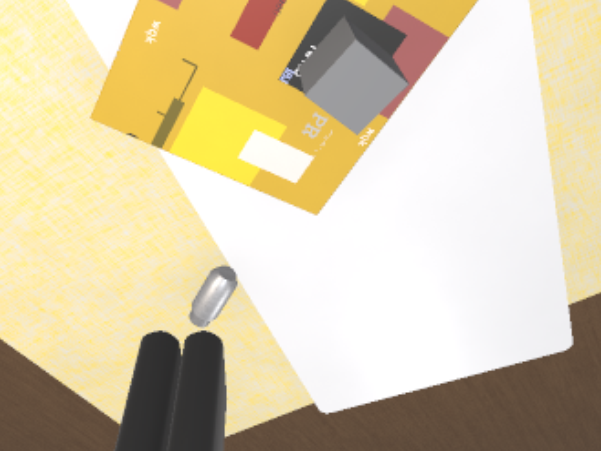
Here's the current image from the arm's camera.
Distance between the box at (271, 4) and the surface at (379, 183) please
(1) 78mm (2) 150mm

2

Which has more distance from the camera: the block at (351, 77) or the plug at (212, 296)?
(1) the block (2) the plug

2

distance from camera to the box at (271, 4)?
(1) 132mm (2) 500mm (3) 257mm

3

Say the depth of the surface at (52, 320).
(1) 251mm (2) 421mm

2

